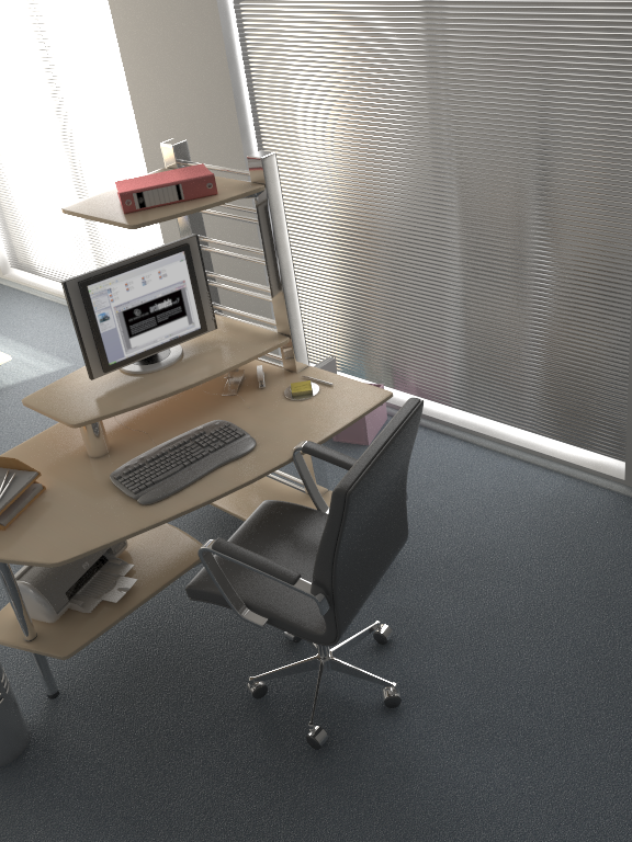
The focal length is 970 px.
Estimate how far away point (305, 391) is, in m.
3.569
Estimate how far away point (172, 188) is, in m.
3.319
